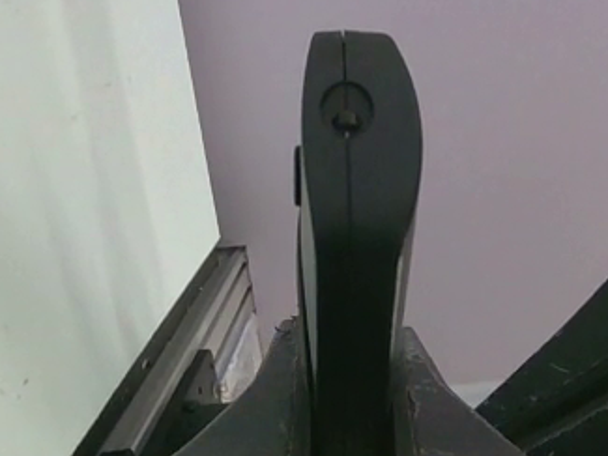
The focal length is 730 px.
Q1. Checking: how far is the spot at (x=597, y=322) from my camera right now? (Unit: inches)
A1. It's about 6.4 inches away.

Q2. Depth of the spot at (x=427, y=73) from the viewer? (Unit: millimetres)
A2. I'd say 738 millimetres.

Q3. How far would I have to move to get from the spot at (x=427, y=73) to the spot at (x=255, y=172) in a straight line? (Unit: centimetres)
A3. Just about 21.0 centimetres.

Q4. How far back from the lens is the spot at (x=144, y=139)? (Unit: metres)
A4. That's 0.552 metres.

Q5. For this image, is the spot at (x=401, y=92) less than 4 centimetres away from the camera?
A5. nope

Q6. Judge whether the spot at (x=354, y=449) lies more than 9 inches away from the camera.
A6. nope

